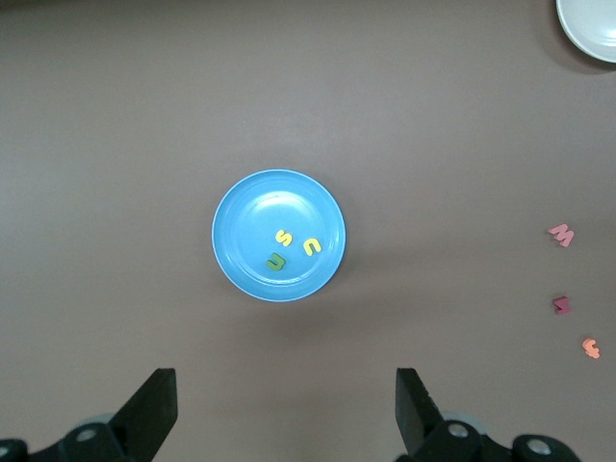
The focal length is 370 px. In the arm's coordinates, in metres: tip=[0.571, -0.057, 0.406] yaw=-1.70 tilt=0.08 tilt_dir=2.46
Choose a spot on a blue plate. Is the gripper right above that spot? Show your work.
Blue plate: at (241, 277)
Where the gripper would land: (316, 233)
Gap right in the picture: about -0.115 m
Gap up in the picture: about -0.065 m
Picture right, in the arm's axes = (cos(yaw), sin(yaw)) = (cos(-1.70), sin(-1.70)) = (-0.129, -0.992)
Picture up, in the arm's axes = (-sin(yaw), cos(yaw)) = (0.992, -0.129)
Move = gap right * picture right + gap up * picture up = -0.115 * (-0.129, -0.992) + (-0.065) * (0.992, -0.129) = (-0.050, 0.122) m
Target = tip + move = (0.571, -0.057) + (-0.050, 0.122) = (0.521, 0.065) m
Length of the move = sqrt((-0.050)^2 + 0.122^2) = 0.132 m
Lined up (within 0.02 m)? 0.132 >= 0.02, so no
